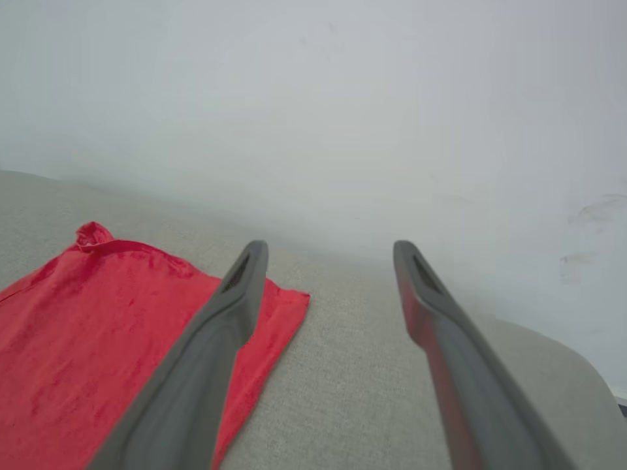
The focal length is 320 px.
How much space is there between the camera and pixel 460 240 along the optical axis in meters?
0.557

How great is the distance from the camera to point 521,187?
1.550 ft

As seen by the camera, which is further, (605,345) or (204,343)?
(605,345)

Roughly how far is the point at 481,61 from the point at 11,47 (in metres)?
0.918

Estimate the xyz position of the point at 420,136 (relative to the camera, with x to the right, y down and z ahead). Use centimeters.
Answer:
(16.4, -15.2, 48.4)

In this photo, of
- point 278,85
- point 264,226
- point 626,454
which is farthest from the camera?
point 264,226

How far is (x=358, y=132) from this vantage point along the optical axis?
0.514m

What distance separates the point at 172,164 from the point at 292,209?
0.913 feet

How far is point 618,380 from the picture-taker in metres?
0.604

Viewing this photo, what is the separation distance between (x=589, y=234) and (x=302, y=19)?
54.3 centimetres

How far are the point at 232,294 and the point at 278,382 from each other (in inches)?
10.44

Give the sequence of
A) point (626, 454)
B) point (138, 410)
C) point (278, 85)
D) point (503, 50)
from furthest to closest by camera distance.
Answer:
point (278, 85) → point (503, 50) → point (626, 454) → point (138, 410)

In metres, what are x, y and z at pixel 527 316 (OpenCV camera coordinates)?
(0.411, 0.158, 0.594)

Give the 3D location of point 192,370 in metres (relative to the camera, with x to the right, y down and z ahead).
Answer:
(-0.025, 0.028, 0.068)

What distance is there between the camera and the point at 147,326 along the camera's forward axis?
1.155 feet

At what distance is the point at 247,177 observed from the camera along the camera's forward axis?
0.640 metres

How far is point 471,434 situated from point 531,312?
662mm

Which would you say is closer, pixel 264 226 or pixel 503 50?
pixel 503 50

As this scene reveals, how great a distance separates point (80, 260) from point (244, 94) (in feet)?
1.150

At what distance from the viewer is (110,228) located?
1.635 feet

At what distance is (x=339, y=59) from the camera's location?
0.463m

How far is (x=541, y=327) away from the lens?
1.955ft

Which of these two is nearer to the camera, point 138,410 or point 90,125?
point 138,410
